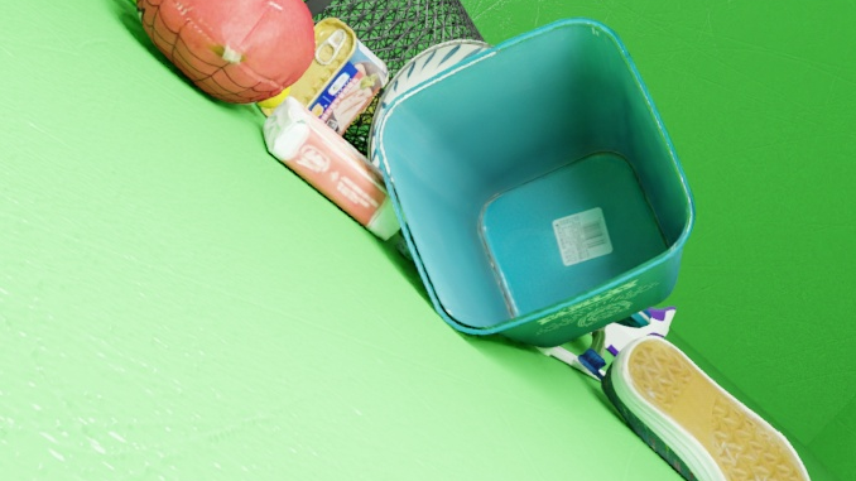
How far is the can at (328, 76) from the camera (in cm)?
97.1
